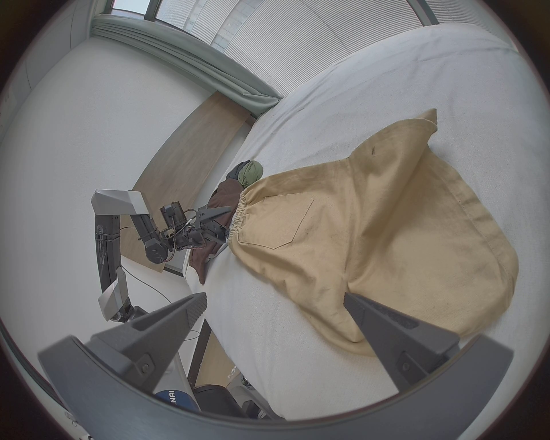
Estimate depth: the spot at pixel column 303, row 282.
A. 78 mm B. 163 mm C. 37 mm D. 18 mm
B. 163 mm
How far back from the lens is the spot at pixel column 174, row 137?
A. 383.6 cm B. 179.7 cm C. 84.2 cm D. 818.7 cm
C. 84.2 cm
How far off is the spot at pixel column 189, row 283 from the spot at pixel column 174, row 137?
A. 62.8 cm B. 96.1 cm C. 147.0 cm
B. 96.1 cm
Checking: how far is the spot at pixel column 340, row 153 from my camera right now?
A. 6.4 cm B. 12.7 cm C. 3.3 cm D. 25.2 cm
D. 25.2 cm
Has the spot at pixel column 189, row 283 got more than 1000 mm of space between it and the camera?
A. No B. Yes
A. No
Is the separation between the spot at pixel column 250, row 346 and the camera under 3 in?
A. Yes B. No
B. No
